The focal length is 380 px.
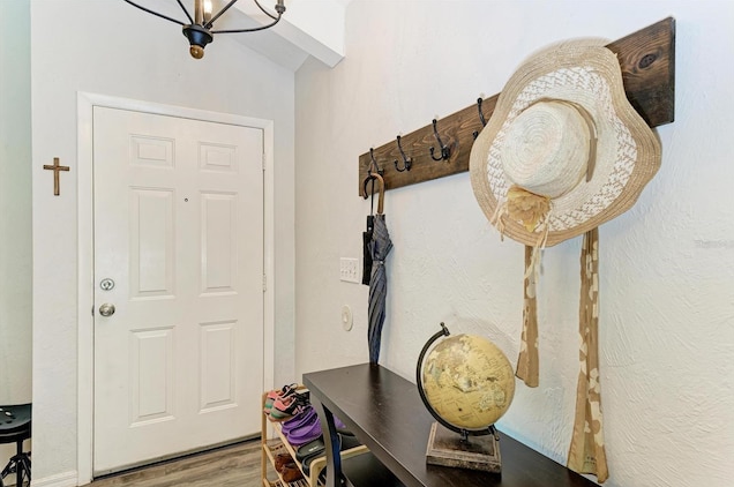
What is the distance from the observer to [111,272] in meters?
2.00

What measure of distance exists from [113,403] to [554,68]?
2.43 meters

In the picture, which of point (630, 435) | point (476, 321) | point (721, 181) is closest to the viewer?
point (721, 181)

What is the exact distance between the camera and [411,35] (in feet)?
4.31

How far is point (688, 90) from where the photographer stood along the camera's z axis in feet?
2.04

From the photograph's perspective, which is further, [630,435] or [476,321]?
[476,321]

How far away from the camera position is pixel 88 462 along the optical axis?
75.8 inches

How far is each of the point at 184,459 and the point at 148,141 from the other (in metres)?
1.79

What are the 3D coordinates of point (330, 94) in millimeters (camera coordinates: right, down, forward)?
(-187, -771, 1957)

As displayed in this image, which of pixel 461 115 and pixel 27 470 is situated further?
pixel 27 470

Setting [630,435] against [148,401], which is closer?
[630,435]

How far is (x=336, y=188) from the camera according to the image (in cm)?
189

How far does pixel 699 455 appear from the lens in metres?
0.60

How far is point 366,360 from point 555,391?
926 millimetres

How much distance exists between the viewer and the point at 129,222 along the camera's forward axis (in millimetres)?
2039

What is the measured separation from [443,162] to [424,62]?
1.23ft

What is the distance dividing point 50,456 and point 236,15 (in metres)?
2.40

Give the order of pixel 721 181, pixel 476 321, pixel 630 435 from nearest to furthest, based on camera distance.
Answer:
pixel 721 181 → pixel 630 435 → pixel 476 321

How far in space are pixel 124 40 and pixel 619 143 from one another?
2.39 meters

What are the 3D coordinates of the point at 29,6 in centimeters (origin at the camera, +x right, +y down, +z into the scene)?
(-177, -124, 199)

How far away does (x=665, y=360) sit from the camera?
0.64 meters

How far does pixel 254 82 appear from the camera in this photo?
2.35 meters

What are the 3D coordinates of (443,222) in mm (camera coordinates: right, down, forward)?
(233, -65, 1152)
